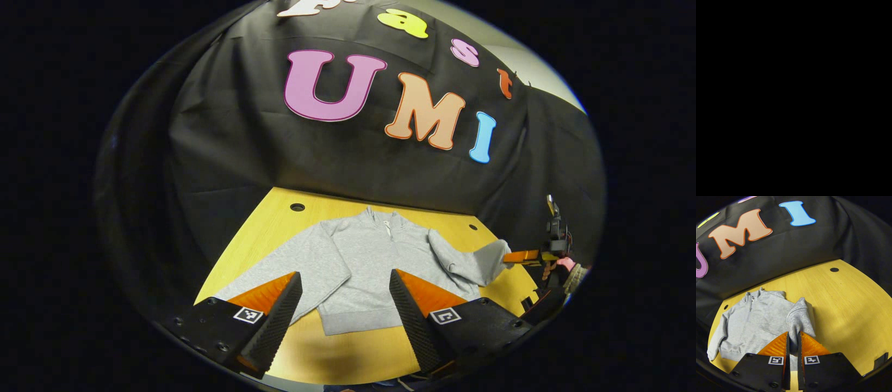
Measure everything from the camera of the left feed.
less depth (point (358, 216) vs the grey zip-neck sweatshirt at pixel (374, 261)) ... the grey zip-neck sweatshirt at pixel (374, 261)
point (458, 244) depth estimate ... 56 cm
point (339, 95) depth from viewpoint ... 47 cm
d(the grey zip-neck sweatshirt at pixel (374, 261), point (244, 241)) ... 35 cm
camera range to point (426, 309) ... 8 cm
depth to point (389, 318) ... 27 cm
